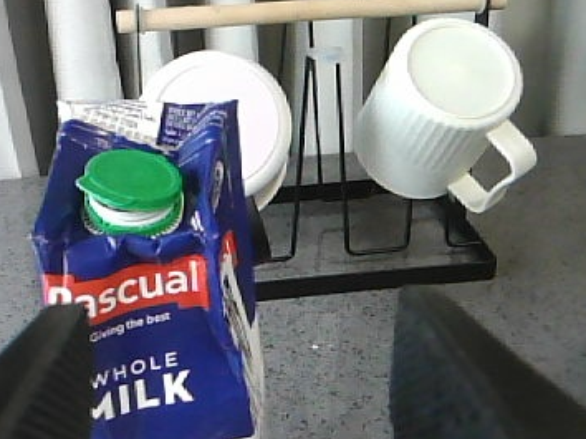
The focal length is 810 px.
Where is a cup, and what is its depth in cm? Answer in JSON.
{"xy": [446, 95], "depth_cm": 44.9}
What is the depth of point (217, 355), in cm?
25.5
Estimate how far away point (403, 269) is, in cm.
51.8
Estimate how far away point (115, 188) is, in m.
0.242
